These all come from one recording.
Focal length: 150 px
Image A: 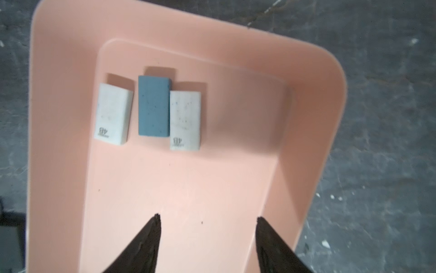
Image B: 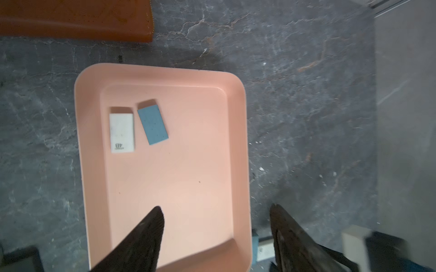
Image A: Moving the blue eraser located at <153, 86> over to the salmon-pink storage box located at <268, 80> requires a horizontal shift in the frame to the right.
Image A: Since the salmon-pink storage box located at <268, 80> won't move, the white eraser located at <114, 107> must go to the right in the image to meet it.
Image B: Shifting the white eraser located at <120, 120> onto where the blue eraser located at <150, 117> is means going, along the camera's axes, 0.031m to the right, 0.004m up and 0.011m forward.
